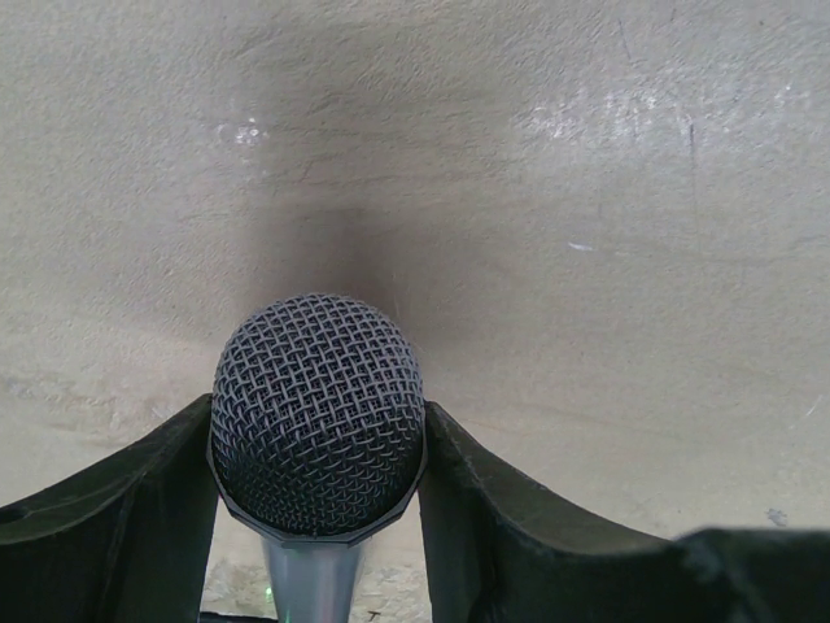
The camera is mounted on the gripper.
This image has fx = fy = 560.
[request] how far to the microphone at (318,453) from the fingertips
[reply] Around 4.5 cm
